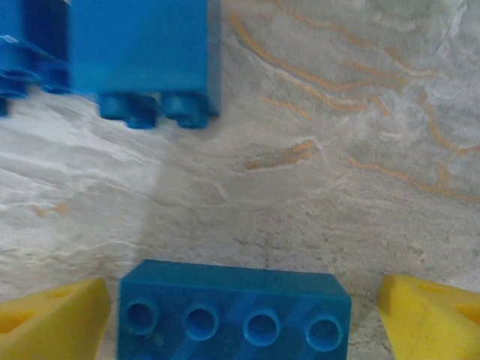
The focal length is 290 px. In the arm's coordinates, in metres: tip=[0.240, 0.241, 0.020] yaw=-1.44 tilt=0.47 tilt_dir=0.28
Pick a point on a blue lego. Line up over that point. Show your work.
Blue lego: at (192, 311)
Where the gripper would land: (244, 291)
Error right in the picture: about -0.013 m
Error up in the picture: about 0.000 m
Picture right, in the arm's axes = (cos(yaw), sin(yaw)) = (cos(-1.44), sin(-1.44)) = (0.130, -0.991)
Picture up, in the arm's axes = (-sin(yaw), cos(yaw)) = (0.991, 0.130)
Move = error right * picture right + error up * picture up = -0.013 * (0.130, -0.991) + 0.000 * (0.991, 0.130) = (-0.002, 0.013) m
New position = tip + move = (0.240, 0.241) + (-0.002, 0.013) = (0.238, 0.254) m
Length of the move = sqrt((-0.002)^2 + 0.013^2) = 0.013 m
Lined up already (within 0.02 m)? 0.013 < 0.02, so yes
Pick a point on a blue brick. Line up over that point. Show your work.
Blue brick: at (34, 49)
Where the gripper would land: (244, 291)
Error right in the picture: about -0.051 m
Error up in the picture: about 0.068 m
Picture right, in the arm's axes = (cos(yaw), sin(yaw)) = (cos(-1.44), sin(-1.44)) = (0.130, -0.991)
Picture up, in the arm's axes = (-sin(yaw), cos(yaw)) = (0.991, 0.130)
Move = error right * picture right + error up * picture up = -0.051 * (0.130, -0.991) + 0.068 * (0.991, 0.130) = (0.061, 0.059) m
New position = tip + move = (0.240, 0.241) + (0.061, 0.059) = (0.301, 0.300) m
Length of the move = sqrt(0.061^2 + 0.059^2) = 0.085 m
Lined up already (within 0.02 m)? 0.085 >= 0.02, so no
